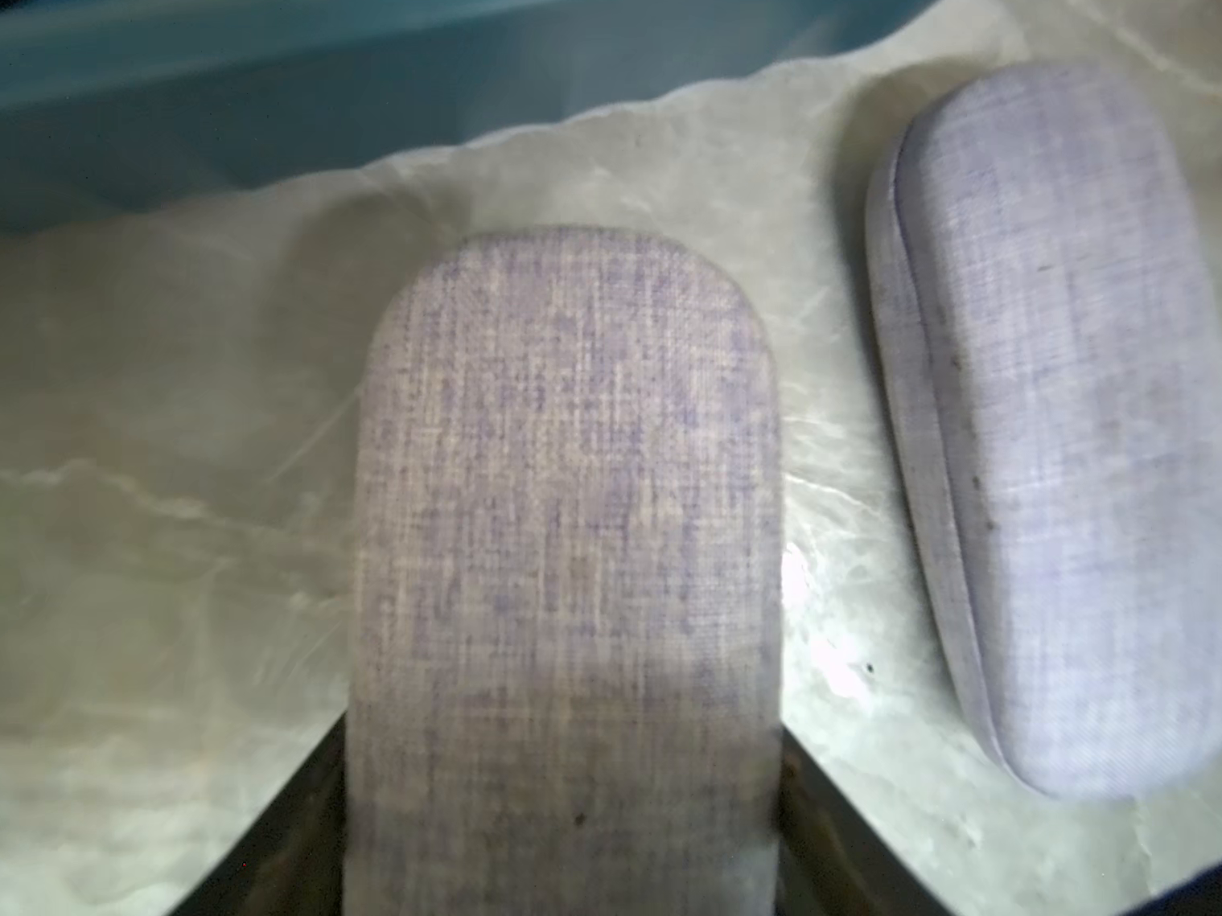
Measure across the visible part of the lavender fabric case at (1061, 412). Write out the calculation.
Physical size ≈ 15.3 cm
Opposite edges: (1002, 70), (1127, 795)
Apparent size = √((1127 − 1002)² + (795 − 70)²) = 736 px
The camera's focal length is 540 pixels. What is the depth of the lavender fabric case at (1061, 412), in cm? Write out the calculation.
Depth = focal length × physical size / apparent size = 540 × 15.3 / 736 = 11.2 cm
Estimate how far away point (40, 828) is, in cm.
12.4
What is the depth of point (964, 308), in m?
0.111
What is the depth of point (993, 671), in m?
0.119
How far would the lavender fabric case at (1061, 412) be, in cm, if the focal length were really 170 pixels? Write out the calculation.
Depth = focal length × physical size / apparent size = 170 × 15.3 / 736 = 3.5 cm
